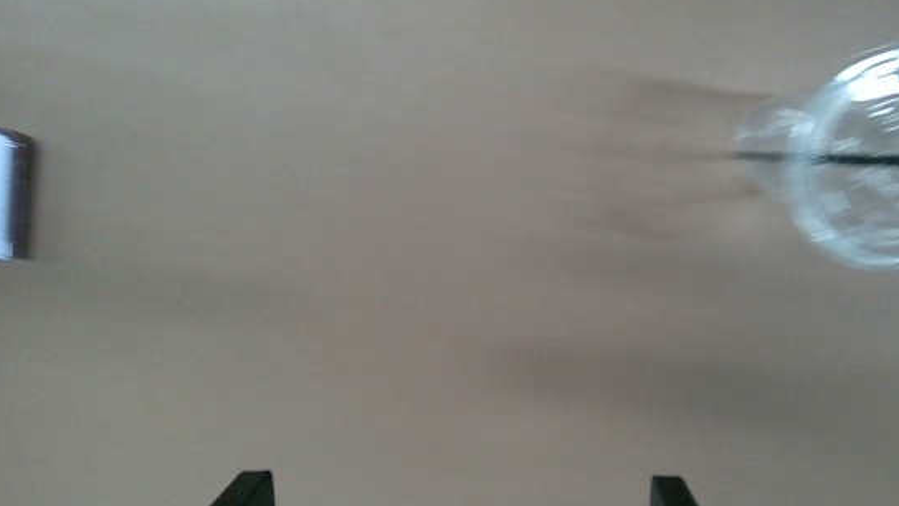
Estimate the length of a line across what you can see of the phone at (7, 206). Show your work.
Physical span ≈ 8.5 cm
Edges: (7, 131), (7, 258)
Apparent span = 258 − 131 = 127 px
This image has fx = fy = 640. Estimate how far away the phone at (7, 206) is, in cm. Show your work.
Depth = focal length × physical span / apparent span = 640 × 8.5 / 127 = 42.8 cm
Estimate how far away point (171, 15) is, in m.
0.405
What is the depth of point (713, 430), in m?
0.464
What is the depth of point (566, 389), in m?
0.458
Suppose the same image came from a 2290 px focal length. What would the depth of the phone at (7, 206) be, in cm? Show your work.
Depth = focal length × physical span / apparent span = 2290 × 8.5 / 127 = 153.3 cm
